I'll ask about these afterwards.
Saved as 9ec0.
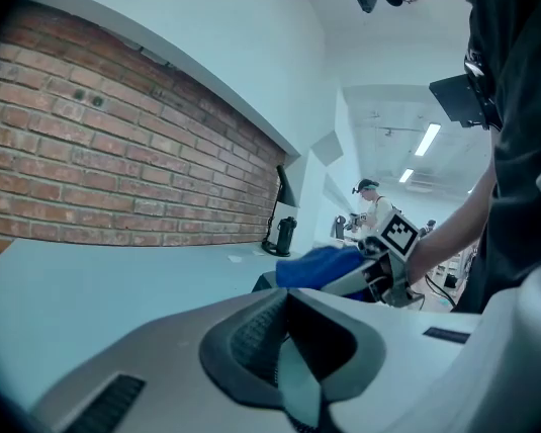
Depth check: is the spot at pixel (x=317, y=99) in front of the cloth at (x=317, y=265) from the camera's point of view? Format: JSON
{"estimate": false}
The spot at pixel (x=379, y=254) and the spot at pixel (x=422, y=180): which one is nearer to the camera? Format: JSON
{"estimate": "spot at pixel (x=379, y=254)"}
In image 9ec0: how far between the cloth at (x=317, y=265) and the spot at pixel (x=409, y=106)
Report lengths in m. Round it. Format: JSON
{"estimate_m": 3.40}
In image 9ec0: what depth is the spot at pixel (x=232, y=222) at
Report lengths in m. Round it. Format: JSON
{"estimate_m": 0.83}
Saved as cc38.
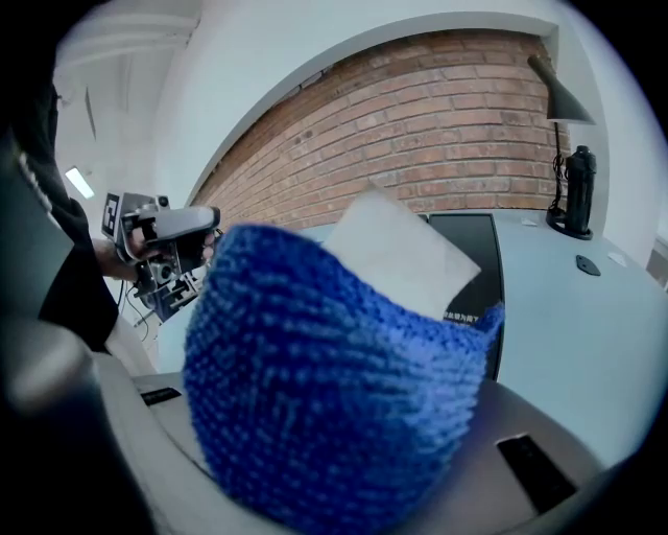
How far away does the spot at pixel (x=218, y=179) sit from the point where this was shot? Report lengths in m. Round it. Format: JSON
{"estimate_m": 1.09}
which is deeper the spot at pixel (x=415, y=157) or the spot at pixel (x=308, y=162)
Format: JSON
{"estimate": "spot at pixel (x=308, y=162)"}
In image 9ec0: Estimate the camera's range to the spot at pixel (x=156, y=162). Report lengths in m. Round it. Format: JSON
{"estimate_m": 0.48}
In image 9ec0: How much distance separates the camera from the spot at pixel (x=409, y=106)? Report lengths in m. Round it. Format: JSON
{"estimate_m": 1.67}
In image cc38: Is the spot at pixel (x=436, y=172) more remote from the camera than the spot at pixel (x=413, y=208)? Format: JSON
{"estimate": false}
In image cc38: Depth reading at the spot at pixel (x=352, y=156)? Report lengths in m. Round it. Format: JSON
{"estimate_m": 0.57}
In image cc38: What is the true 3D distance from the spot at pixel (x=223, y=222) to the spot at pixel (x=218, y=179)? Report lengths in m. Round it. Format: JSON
{"estimate_m": 0.45}
